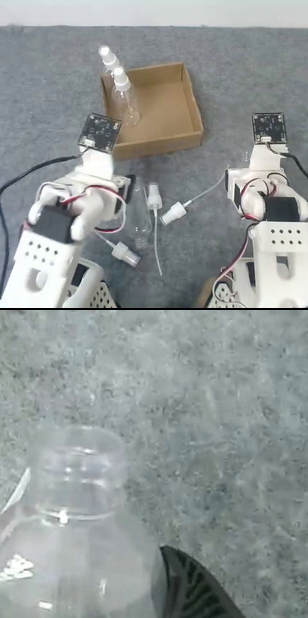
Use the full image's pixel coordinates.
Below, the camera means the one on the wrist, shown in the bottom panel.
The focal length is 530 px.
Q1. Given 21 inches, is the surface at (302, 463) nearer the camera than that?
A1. Yes.

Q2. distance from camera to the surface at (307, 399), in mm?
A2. 233 millimetres.

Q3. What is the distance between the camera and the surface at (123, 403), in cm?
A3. 22.1 centimetres.

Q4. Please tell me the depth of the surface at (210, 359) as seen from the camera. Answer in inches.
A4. 9.1 inches.

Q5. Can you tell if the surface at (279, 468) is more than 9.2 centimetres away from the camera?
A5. Yes.

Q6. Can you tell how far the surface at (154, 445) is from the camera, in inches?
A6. 8.6 inches.

